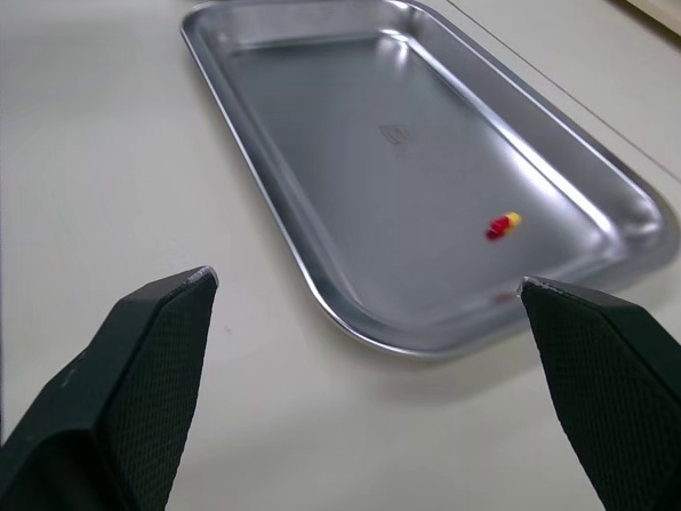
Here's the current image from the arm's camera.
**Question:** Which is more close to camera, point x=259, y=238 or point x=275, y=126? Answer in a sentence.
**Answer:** In this photo, of point x=259, y=238 and point x=275, y=126, the one closer to the camera is point x=259, y=238.

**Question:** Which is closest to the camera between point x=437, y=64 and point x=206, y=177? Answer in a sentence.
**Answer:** Comparing how far point x=437, y=64 and point x=206, y=177 are from the camera, the nearer is point x=206, y=177.

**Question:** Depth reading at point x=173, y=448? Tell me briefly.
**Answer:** Along the camera's viewing axis, point x=173, y=448 is 7.5 cm out.

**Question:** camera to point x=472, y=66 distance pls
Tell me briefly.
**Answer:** The camera's distance to point x=472, y=66 comes out to 33.1 cm.

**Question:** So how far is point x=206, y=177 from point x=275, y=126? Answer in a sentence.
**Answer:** Measured in 3D, the distance from point x=206, y=177 to point x=275, y=126 is 6.0 cm.

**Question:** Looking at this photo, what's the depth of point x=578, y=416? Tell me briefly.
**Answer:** In camera coordinates, point x=578, y=416 has a depth of 8.0 cm.

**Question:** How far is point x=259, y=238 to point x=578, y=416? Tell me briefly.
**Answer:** Going straight from point x=259, y=238 to point x=578, y=416 covers 16.6 cm.

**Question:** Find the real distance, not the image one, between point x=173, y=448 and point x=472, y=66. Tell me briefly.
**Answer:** As the crow flies, point x=173, y=448 to point x=472, y=66 is 33.4 cm.

